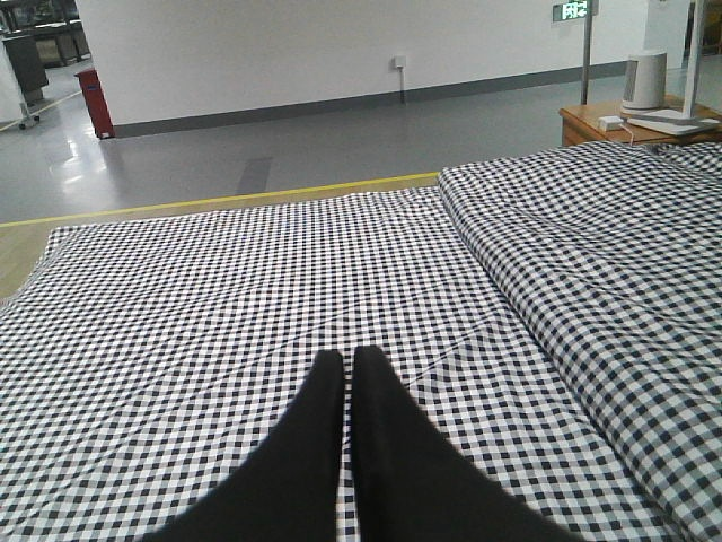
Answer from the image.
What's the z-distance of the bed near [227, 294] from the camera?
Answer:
1.093 m
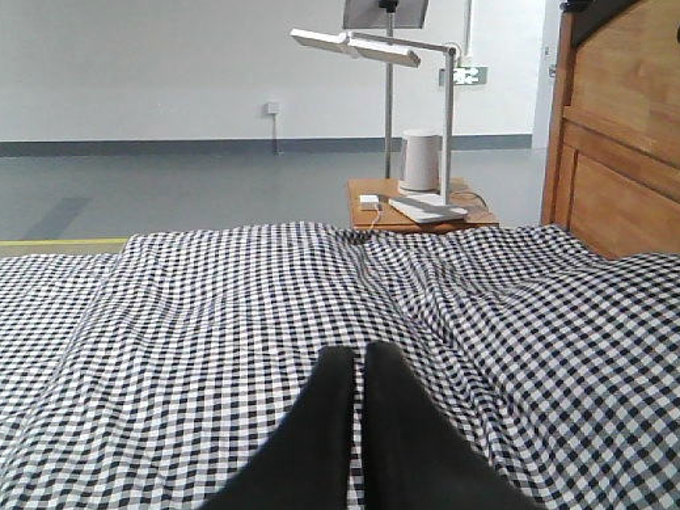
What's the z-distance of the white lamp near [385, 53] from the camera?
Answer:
1.393 m
